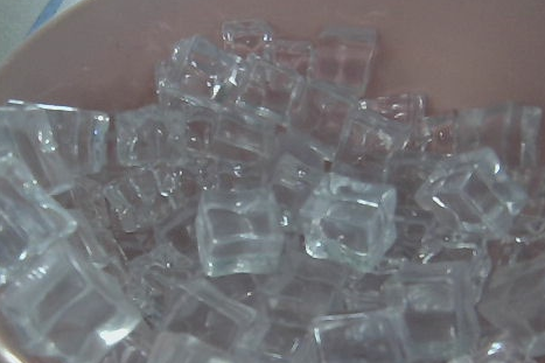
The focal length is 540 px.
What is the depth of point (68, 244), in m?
0.131
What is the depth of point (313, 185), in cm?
18.5
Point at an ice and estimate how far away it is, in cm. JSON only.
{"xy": [239, 231], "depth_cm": 16.8}
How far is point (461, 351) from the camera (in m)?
0.147
